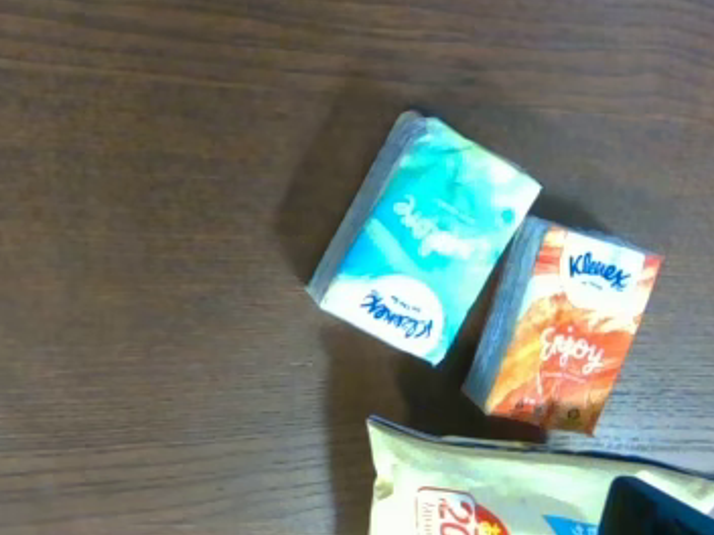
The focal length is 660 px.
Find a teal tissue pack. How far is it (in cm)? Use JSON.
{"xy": [445, 199], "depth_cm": 22.2}
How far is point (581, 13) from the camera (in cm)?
24.4
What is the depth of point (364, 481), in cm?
27.4
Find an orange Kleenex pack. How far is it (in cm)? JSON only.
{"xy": [579, 276], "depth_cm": 23.6}
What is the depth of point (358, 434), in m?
0.268
